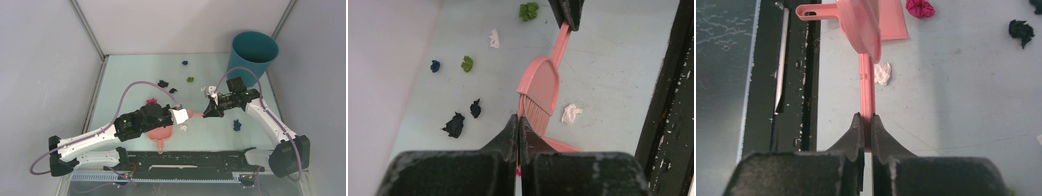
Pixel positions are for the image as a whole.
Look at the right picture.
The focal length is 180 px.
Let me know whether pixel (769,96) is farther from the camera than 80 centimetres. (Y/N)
N
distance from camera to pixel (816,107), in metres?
0.340 metres
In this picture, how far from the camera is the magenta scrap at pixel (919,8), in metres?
0.325 metres
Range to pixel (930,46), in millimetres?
331 millimetres
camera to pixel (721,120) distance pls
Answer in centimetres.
35.3 centimetres
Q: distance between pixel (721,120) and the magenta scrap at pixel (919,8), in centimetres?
44.9 centimetres
